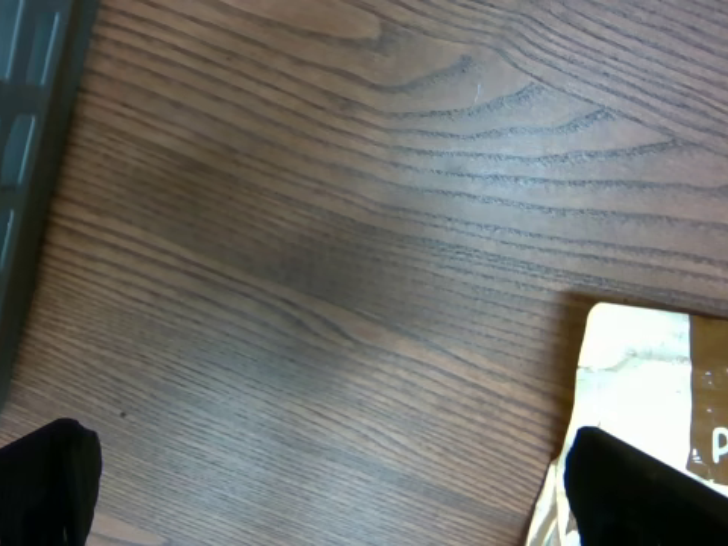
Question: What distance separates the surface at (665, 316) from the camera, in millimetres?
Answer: 213

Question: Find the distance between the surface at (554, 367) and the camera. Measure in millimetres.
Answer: 239

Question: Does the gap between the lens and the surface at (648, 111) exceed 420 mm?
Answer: nope

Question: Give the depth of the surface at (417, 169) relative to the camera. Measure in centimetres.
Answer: 21.8

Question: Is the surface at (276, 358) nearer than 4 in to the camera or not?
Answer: nope

